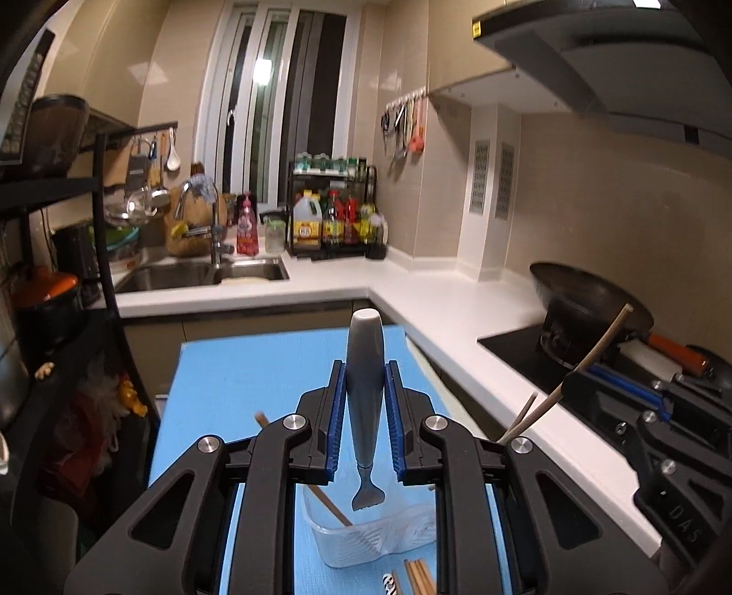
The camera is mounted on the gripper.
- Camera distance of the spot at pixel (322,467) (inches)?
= 2.5
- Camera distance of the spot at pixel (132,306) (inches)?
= 24.0
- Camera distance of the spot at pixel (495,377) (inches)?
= 18.3
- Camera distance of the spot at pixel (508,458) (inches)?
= 2.4
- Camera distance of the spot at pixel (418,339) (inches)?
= 25.0
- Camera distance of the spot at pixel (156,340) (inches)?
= 26.5
